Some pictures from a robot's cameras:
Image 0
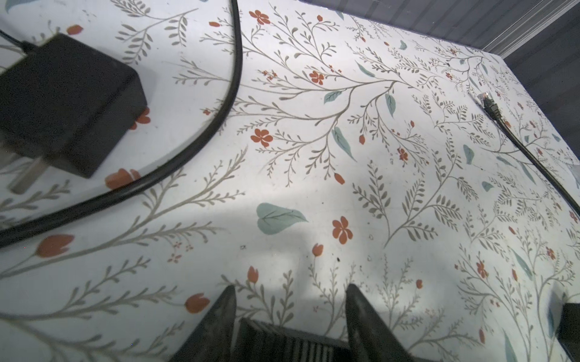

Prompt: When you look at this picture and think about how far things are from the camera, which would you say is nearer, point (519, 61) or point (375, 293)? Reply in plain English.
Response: It looks like point (375, 293) is nearer.

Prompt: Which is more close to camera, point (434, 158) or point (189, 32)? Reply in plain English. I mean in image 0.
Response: That would be point (189, 32).

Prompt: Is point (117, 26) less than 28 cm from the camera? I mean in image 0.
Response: yes

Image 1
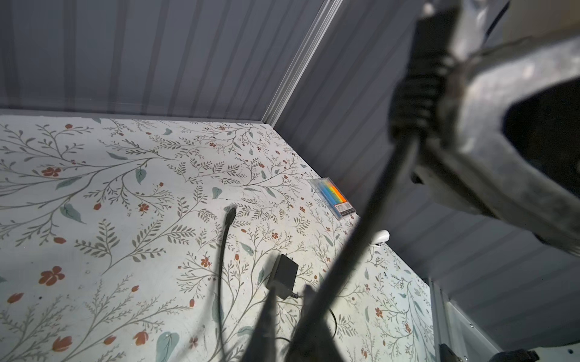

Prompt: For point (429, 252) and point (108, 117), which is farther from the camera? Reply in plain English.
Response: Looks like point (429, 252).

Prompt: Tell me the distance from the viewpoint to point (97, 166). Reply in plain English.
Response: Depth: 29.0 cm.

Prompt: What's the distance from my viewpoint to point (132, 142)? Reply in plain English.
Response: Maybe 35.3 cm.

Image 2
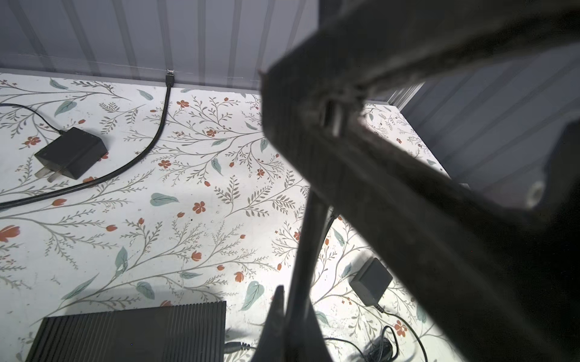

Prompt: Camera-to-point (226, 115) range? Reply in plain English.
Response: 38.2 cm, roughly.

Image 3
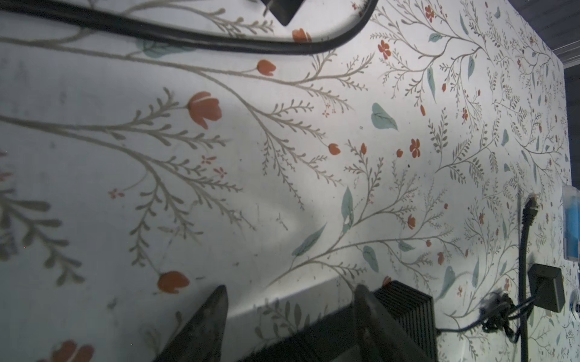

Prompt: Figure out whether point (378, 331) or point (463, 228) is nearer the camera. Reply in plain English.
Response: Point (378, 331) is nearer the lens.

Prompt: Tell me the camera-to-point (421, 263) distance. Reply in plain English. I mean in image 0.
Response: I'd estimate 15.4 cm.

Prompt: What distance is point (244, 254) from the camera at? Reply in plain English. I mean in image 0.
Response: The camera is 11.0 cm from point (244, 254).

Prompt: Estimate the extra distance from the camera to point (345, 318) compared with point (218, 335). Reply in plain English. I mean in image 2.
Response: Looks like 7.2 cm.

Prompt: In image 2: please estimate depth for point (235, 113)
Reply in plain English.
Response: Its depth is about 39.2 cm.

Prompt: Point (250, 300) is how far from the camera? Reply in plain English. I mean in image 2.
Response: Roughly 23.8 cm.

